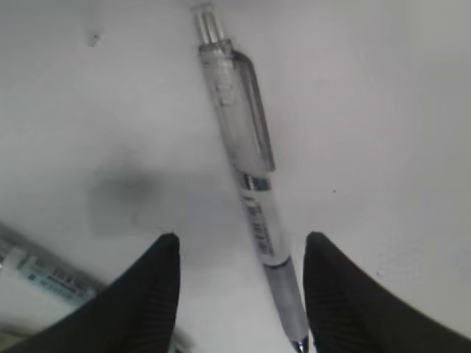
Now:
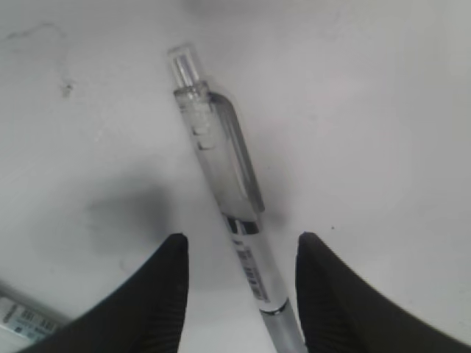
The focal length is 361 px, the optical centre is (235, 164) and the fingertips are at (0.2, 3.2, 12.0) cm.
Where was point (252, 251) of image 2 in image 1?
[262, 207]
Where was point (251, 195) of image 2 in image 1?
[264, 154]
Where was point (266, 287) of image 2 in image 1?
[273, 243]
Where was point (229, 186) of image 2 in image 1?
[244, 143]
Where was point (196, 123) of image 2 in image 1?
[219, 80]
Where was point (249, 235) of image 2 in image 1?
[260, 192]
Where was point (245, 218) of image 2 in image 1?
[257, 175]
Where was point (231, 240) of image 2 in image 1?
[240, 198]
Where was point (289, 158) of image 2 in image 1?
[300, 121]
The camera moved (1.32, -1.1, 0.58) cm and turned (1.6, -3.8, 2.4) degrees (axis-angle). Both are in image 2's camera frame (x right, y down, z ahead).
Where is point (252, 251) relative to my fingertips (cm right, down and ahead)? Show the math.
Match in image 1: (262, 207)
Lens distortion: small
Corrected for the turn = (262, 207) rotated by (-1.6, 3.8, -2.4) degrees = (288, 216)
Parallax in x = 288 − 252 = 36 px
Pixels from centre = 288 − 235 = 53 px
Depth = (focal length × move right − pixels from centre × move ahead) / parallax = (361 × 1.32 − 53 × 0.58) / 36 = (476.52 − 30.74) / 36 = 445.78 / 36 = 12.4 cm
Right of the camera = (x − centre x) × depth / focal length = (252 − 235) × 12.4 / 361 = 0.6 cm
Down from the camera = (y − centre y) × depth / focal length = (251 − 164) × 12.4 / 361 = 3.0 cm
From the fingertips = (right, down, depth) − fingertips = (0.6, 3.0, 12.4) − (0.2, 3.2, 12.0) = (0.4, -0.2, 0.4) cm
Between the fingers? yes
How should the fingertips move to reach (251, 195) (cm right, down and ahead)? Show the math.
Match in image 1: (264, 154)
Lens distortion: small
Corrected for the turn = (264, 154) rotated by (-1.6, 3.8, -2.4) degrees = (288, 162)
Parallax in x = 288 − 251 = 37 px
Pixels from centre = 288 − 235 = 53 px
Depth = (focal length × move right − pixels from centre × move ahead) / parallax = (361 × 1.32 − 53 × 0.58) / 37 = (476.52 − 30.74) / 37 = 445.78 / 37 = 12.0 cm
Right of the camera = (x − centre x) × depth / focal length = (251 − 235) × 12.0 / 361 = 0.5 cm
Down from the camera = (y − centre y) × depth / focal length = (195 − 164) × 12.0 / 361 = 1.0 cm
From the fingertips = (right, down, depth) − fingertips = (0.5, 1.0, 12.0) − (0.2, 3.2, 12.0) = (0.3, -2.2, 0.0) cm
Between the fingers? no
